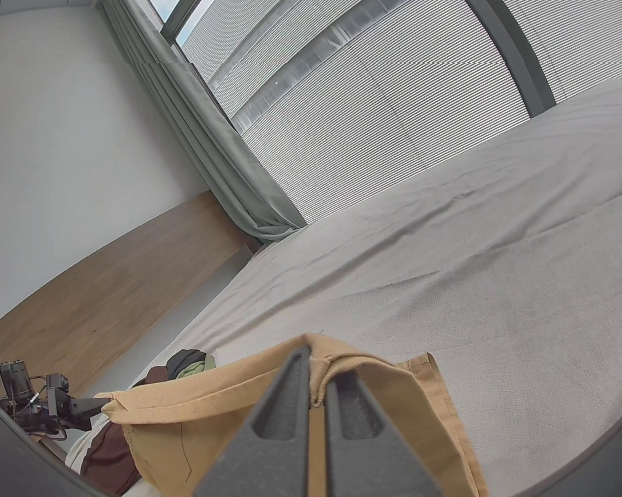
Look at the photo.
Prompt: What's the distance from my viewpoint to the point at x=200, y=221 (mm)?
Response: In camera coordinates, the point at x=200, y=221 has a depth of 1200 millimetres.

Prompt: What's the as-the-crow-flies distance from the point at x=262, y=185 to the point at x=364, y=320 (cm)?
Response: A string stretched from the point at x=262, y=185 to the point at x=364, y=320 would measure 103.6 centimetres.

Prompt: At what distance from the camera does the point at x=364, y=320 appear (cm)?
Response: In camera coordinates, the point at x=364, y=320 has a depth of 36.2 centimetres.

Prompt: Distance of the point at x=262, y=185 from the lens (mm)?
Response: Along the camera's viewing axis, the point at x=262, y=185 is 1224 millimetres out.

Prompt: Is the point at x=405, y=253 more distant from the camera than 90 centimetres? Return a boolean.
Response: false

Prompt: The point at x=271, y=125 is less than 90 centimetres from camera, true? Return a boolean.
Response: false

